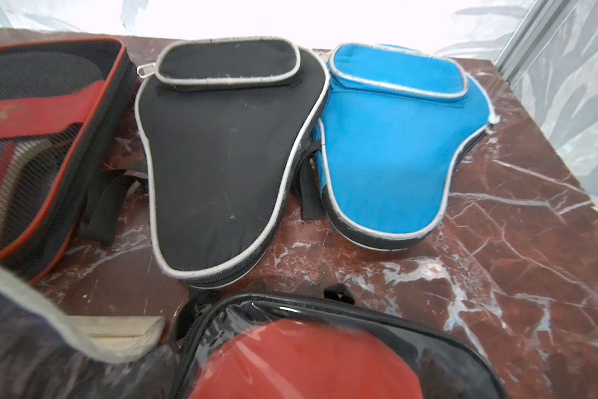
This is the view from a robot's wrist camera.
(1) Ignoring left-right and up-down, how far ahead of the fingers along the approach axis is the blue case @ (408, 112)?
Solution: Approximately 190 mm.
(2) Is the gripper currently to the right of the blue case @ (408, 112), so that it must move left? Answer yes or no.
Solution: no
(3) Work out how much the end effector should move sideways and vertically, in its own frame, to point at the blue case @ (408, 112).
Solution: 108 mm right, 68 mm up.
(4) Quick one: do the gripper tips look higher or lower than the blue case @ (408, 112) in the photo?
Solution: Lower.
